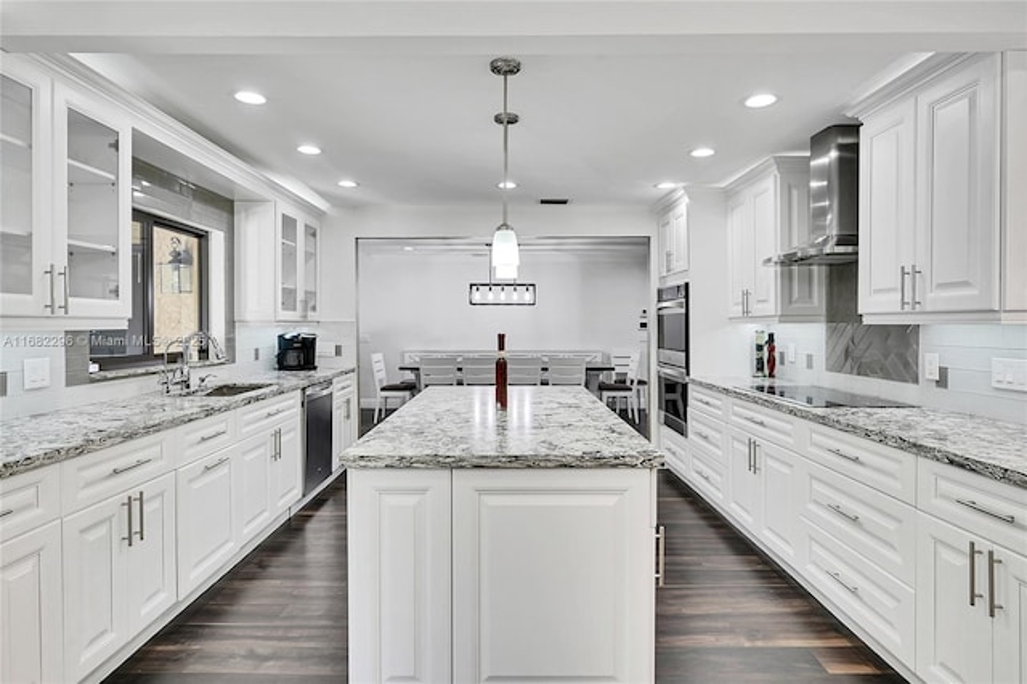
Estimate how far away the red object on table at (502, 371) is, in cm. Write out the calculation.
Edges: (501, 333), (501, 409)
True size: about 36.1 cm
Size in the image = 409 - 333 = 76 px
Focal length: about 590 px
Depth = focal length * true size / size in the image = 590 * 36.1 / 76 = 280.2 cm
